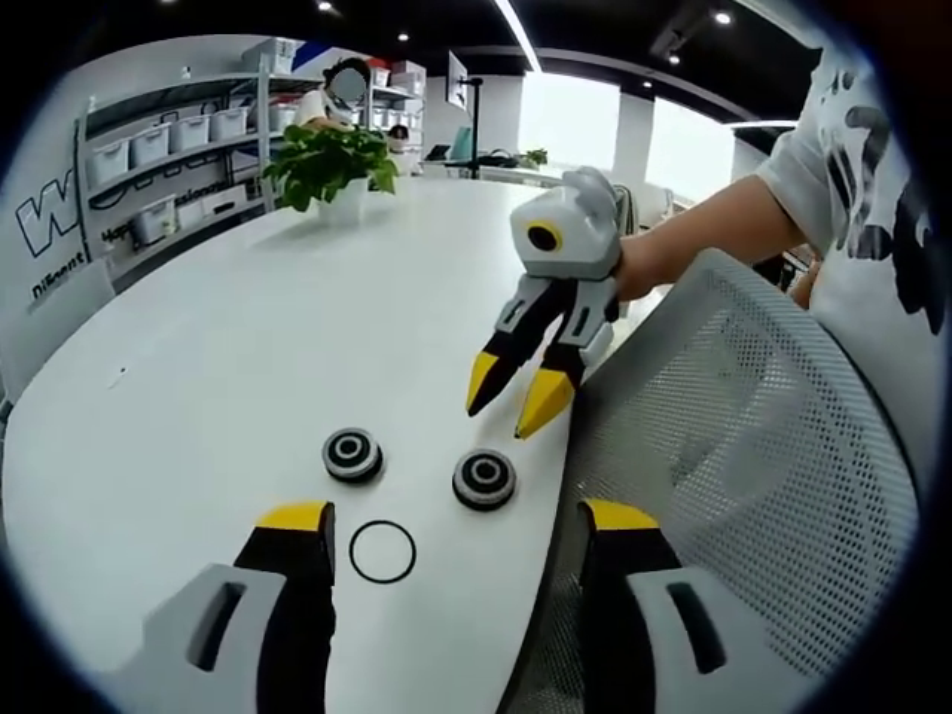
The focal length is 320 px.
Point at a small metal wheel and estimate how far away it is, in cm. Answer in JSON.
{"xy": [484, 476], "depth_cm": 20.3}
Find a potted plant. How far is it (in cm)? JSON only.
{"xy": [329, 167], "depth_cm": 59.8}
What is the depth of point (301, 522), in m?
0.08
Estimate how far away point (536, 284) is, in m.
0.25
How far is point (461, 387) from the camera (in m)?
0.29
